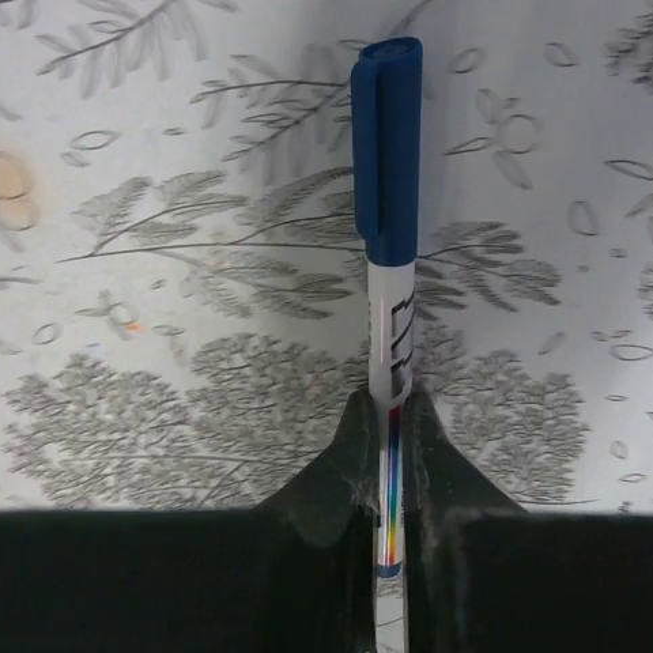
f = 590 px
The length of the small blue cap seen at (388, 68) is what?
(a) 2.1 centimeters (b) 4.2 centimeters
(b) 4.2 centimeters
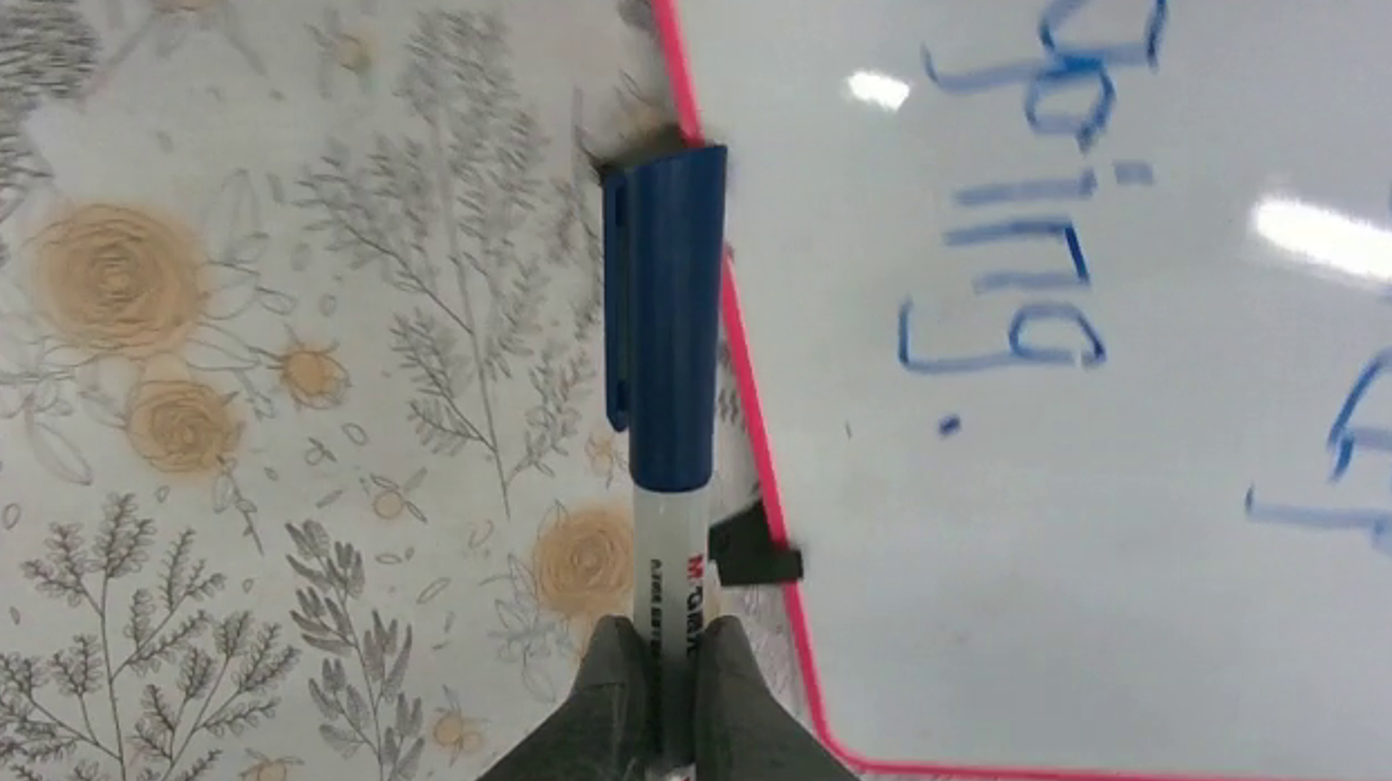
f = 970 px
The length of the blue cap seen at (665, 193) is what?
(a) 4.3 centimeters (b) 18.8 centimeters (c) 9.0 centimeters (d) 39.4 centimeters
(a) 4.3 centimeters
